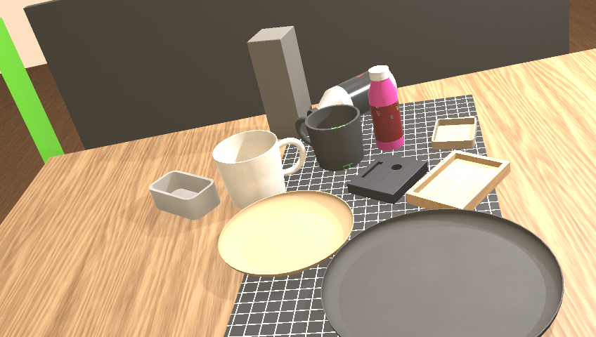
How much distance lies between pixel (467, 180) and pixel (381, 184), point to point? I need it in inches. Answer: 4.5
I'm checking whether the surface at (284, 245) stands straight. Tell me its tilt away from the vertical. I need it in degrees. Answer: 90
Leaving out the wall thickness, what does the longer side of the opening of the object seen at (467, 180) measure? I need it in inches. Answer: 4.4
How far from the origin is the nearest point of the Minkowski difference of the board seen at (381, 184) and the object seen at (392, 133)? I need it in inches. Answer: 1.3
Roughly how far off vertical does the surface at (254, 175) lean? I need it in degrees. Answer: 4
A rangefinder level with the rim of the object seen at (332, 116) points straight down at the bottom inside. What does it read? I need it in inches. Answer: 2.7
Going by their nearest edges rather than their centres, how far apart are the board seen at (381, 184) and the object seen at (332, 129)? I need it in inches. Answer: 1.3
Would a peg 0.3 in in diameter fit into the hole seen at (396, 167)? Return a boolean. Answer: True
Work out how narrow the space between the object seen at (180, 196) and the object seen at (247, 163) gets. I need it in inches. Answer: 0.6
